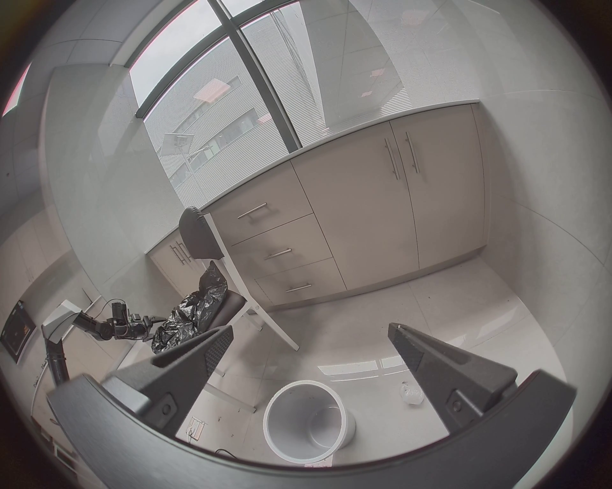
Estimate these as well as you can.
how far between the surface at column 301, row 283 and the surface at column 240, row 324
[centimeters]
65.7 centimeters
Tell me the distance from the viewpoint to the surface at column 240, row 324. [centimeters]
109.4 centimeters
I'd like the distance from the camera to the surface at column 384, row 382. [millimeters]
463 millimeters
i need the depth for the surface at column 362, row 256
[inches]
28.1 inches
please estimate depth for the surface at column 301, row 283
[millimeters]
840 millimeters
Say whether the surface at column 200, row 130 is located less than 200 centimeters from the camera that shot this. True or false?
true
